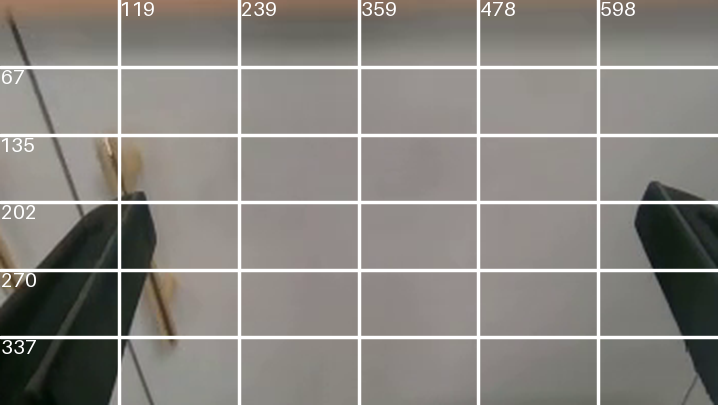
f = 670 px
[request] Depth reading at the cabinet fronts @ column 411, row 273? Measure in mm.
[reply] 398 mm
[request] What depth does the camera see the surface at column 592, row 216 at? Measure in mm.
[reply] 375 mm
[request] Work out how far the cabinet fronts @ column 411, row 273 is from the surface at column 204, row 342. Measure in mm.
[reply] 149 mm
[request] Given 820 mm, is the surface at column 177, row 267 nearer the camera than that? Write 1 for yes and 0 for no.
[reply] 1
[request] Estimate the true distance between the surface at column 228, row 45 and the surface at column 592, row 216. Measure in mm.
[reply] 220 mm
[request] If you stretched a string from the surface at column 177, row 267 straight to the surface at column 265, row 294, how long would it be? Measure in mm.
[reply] 55 mm
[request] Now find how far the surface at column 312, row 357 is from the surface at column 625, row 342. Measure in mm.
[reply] 215 mm
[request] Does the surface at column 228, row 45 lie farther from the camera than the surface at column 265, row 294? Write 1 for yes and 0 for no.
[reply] 0
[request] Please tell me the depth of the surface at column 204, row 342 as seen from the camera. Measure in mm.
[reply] 433 mm
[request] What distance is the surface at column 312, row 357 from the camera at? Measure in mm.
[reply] 446 mm
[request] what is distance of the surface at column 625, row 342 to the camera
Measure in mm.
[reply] 447 mm
